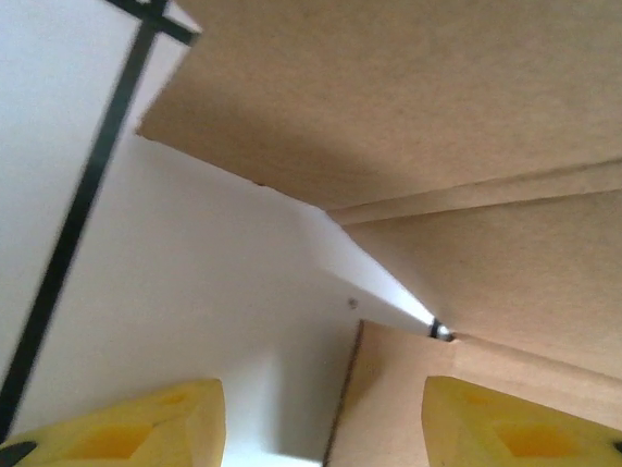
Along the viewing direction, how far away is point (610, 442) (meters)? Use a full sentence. Point (610, 442) appears at a camera distance of 0.063 meters.
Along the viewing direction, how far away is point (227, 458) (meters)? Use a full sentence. Point (227, 458) appears at a camera distance of 0.094 meters.
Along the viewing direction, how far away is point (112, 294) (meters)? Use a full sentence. Point (112, 294) appears at a camera distance of 0.084 meters.
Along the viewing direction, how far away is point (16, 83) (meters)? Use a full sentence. Point (16, 83) appears at a camera distance of 0.077 meters.
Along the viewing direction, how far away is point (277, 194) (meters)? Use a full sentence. Point (277, 194) appears at a camera distance of 0.102 meters.
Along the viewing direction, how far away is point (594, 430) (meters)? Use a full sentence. Point (594, 430) appears at a camera distance of 0.067 meters.
